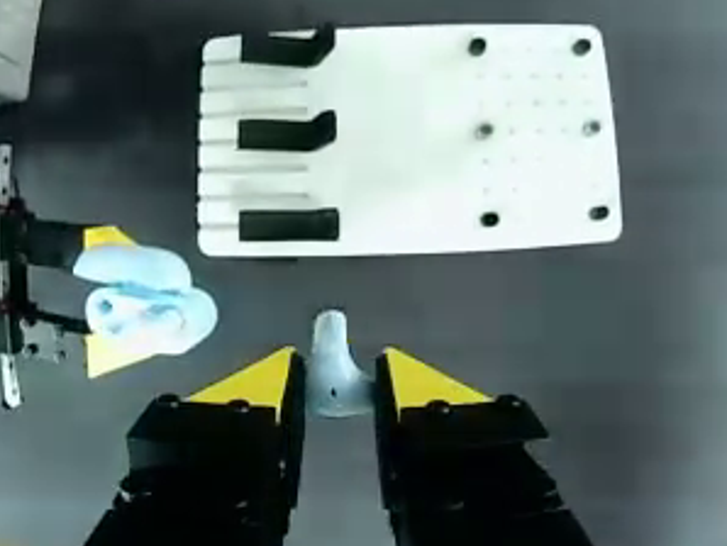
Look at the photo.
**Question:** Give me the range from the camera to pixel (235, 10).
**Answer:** About 346 mm from the camera.

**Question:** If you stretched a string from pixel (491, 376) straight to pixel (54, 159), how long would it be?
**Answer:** It comes to 377 mm.

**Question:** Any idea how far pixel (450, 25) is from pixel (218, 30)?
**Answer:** ~174 mm

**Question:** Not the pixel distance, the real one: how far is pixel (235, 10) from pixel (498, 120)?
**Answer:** They're about 214 mm apart.

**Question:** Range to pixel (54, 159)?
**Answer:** Close to 363 mm.

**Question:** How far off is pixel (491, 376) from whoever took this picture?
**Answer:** About 353 mm.

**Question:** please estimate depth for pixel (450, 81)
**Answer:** Looks like 334 mm.

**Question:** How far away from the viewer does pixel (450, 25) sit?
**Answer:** 332 mm from the camera.

